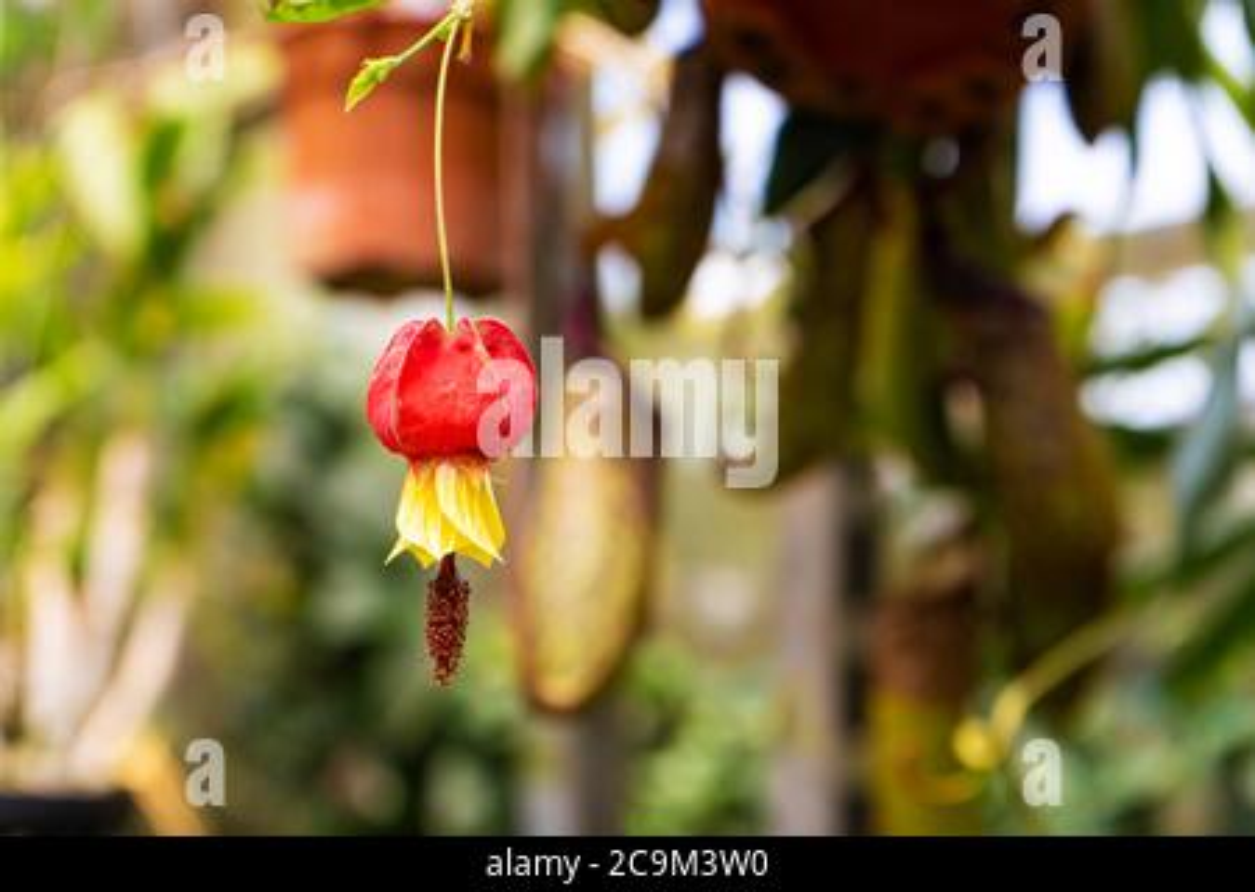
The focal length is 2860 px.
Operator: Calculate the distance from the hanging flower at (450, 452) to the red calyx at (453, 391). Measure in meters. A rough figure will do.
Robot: Roughly 0.01 meters.
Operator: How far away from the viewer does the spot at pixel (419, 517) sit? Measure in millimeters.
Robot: Roughly 405 millimeters.
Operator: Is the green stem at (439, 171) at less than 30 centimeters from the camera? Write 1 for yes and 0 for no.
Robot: 0
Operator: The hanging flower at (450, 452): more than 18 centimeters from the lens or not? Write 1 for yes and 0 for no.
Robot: 1
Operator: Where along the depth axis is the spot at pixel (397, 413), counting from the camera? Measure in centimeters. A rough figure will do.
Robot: Roughly 40 centimeters.
